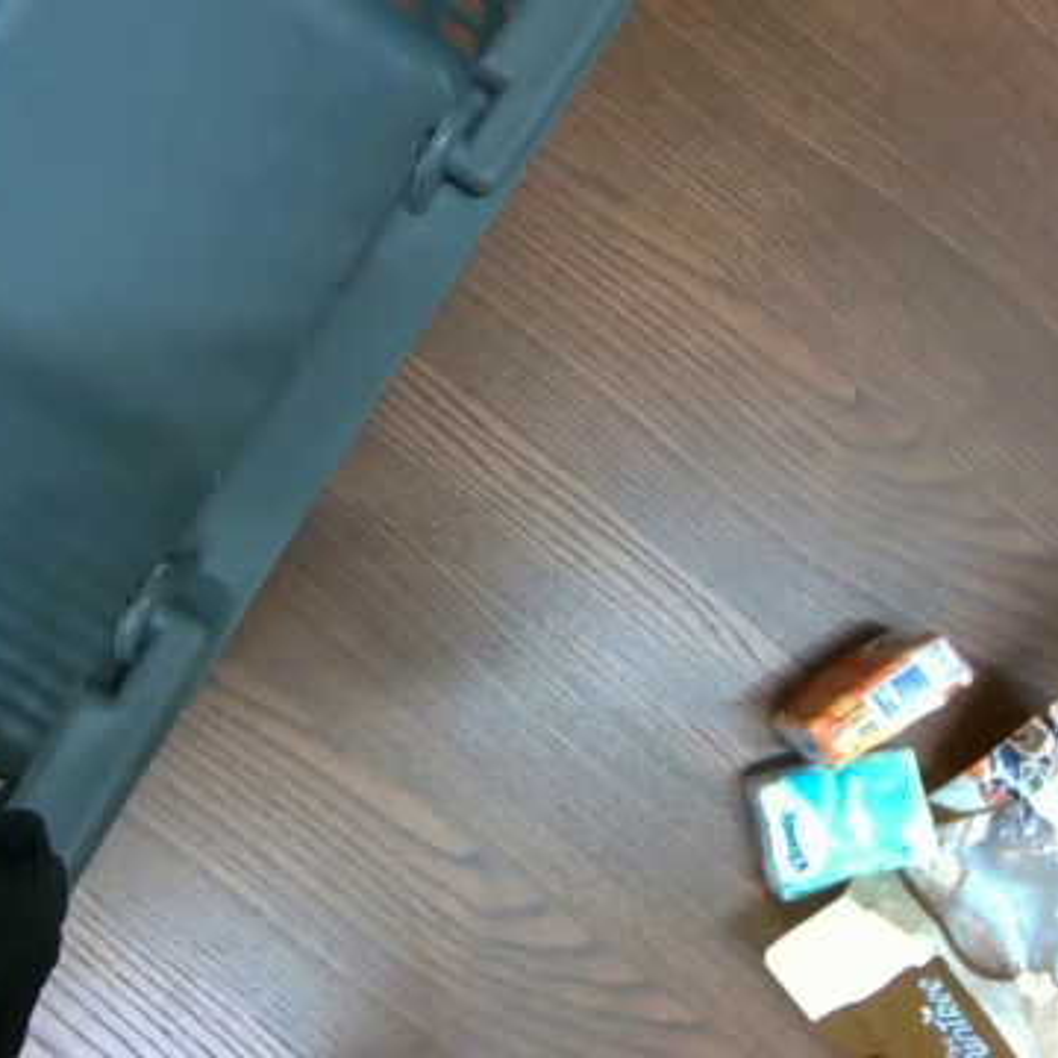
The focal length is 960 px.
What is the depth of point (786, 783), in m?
0.43
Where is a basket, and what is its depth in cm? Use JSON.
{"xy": [27, 254], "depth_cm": 40.7}
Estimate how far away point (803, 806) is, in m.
0.42
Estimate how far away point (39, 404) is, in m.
0.41
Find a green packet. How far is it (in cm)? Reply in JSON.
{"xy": [841, 818], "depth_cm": 42.5}
